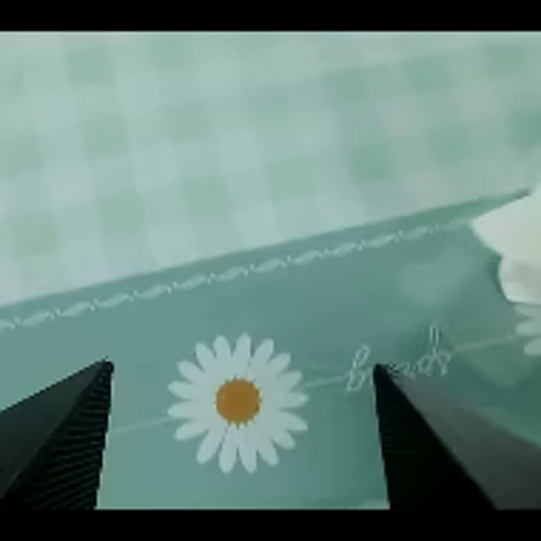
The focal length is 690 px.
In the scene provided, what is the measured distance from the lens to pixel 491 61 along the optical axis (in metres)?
0.670

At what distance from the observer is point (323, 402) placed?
585 mm

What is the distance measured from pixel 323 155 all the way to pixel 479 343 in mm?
220

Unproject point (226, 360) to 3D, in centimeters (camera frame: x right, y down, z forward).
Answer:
(-3.8, 7.7, 58.8)

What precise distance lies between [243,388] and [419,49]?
0.367 metres

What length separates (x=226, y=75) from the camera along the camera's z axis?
0.651 meters

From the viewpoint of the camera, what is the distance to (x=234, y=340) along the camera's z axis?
59.2cm

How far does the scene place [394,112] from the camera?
651 millimetres

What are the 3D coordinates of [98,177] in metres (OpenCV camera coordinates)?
(-0.156, -0.084, 0.619)

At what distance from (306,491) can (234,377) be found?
11.2 cm

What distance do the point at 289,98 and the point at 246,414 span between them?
0.970ft

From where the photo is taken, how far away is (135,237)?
60.8 centimetres

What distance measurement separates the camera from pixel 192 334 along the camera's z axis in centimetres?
59.1

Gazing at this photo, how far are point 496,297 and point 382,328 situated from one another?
10.7 cm

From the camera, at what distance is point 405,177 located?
0.636m

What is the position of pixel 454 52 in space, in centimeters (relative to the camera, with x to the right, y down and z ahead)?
(17.8, -21.1, 67.0)

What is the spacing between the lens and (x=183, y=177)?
2.045 feet

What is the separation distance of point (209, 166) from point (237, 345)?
0.167 m
